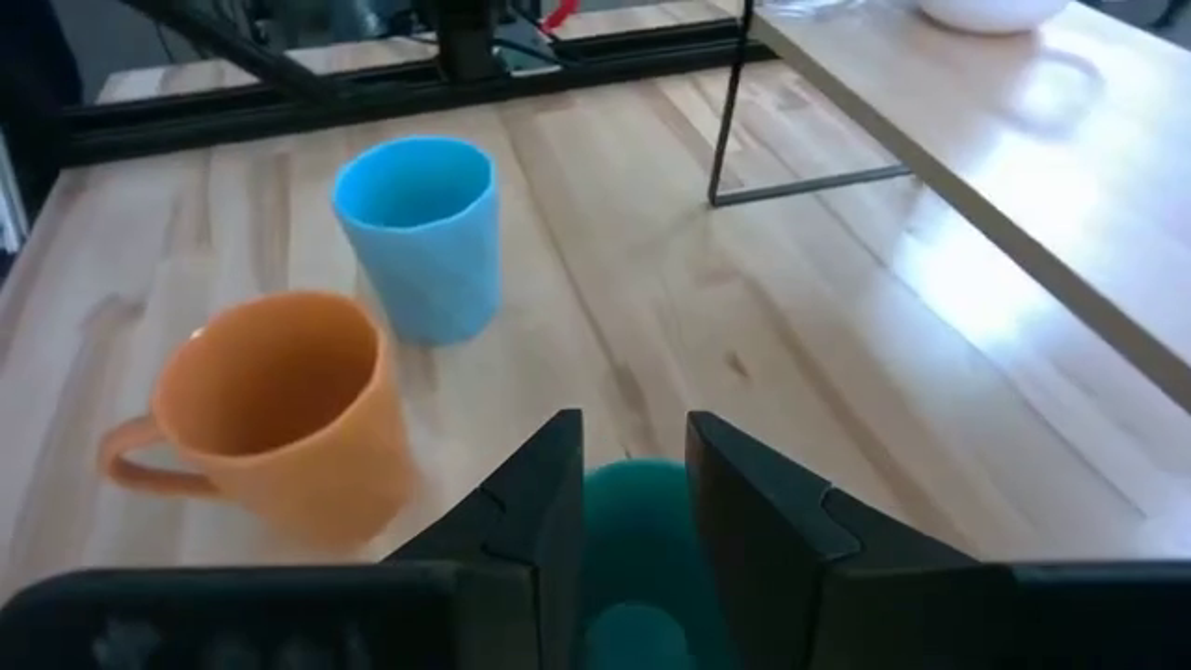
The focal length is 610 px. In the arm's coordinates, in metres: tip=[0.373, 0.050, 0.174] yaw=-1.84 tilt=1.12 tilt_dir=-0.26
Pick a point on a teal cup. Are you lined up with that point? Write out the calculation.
Teal cup: pixel (633, 531)
Going straight down, the gripper lands: below the picture
Offset right in the picture ~ 0.001 m
Offset up in the picture ~ 0.038 m
Picture right, in the arm's axes = (cos(yaw), sin(yaw)) = (cos(-1.84), sin(-1.84)) = (-0.266, -0.964)
Picture up, in the arm's axes = (-sin(yaw), cos(yaw)) = (0.964, -0.266)
Move = offset right * picture right + offset up * picture up = 0.001 * (-0.266, -0.964) + 0.038 * (0.964, -0.266) = (0.036, -0.011) m
New position = tip + move = (0.373, 0.050) + (0.036, -0.011) = (0.409, 0.039) m
Length of the move = sqrt(0.036**2 + (-0.011)**2) = 0.038 m
Lined up (within 0.02 m)? 0.038 >= 0.02, so no
